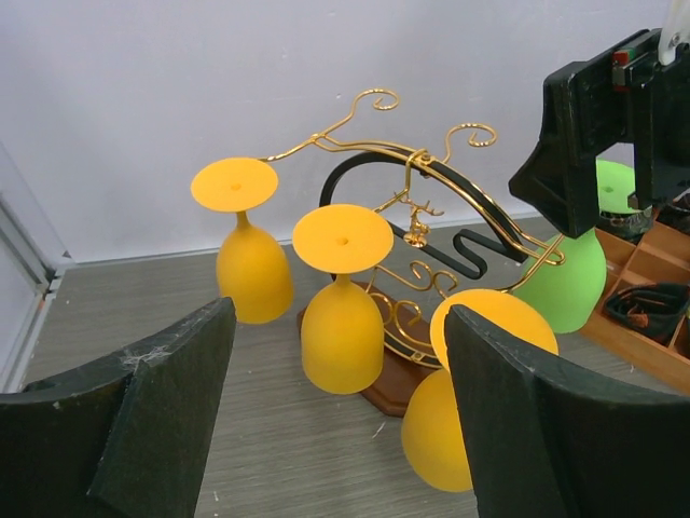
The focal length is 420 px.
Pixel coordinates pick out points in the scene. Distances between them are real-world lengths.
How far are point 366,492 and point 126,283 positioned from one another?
0.457 m

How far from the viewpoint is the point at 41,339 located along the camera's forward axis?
56.6 centimetres

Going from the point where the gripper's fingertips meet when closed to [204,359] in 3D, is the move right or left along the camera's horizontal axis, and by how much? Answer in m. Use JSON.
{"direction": "left", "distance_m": 0.037}

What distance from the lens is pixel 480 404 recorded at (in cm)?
11.1

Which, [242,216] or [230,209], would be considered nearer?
[230,209]

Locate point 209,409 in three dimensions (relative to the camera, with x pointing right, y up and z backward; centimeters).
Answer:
(-3.9, -4.3, -12.3)

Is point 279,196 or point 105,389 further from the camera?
point 279,196

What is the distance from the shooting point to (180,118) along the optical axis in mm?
552

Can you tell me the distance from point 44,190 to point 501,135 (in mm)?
678

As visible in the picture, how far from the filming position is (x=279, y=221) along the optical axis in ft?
2.294

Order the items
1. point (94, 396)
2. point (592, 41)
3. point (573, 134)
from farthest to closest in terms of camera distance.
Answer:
1. point (592, 41)
2. point (573, 134)
3. point (94, 396)

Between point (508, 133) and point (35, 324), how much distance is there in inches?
30.17

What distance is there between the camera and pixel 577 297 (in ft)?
1.367

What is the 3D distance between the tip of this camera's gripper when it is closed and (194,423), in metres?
0.060

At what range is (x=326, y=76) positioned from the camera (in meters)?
0.547

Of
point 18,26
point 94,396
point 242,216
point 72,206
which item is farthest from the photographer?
point 72,206

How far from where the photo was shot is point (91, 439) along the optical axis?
0.212ft

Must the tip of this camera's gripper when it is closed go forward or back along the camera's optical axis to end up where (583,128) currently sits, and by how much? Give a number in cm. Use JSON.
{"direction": "forward", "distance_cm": 7.2}

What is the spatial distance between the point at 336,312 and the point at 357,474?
0.209 meters

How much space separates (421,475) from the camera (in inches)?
13.20

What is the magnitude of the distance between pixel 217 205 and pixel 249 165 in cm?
5.9

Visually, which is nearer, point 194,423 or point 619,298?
point 194,423

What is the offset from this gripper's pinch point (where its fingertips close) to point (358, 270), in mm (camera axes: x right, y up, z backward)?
(11, 10, -143)

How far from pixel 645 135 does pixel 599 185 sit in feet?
0.517

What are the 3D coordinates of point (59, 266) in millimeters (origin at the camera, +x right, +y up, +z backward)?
(-459, -8, -673)

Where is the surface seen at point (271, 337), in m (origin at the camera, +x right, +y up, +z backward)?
(-0.100, -0.103, -0.573)

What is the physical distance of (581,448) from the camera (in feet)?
0.212
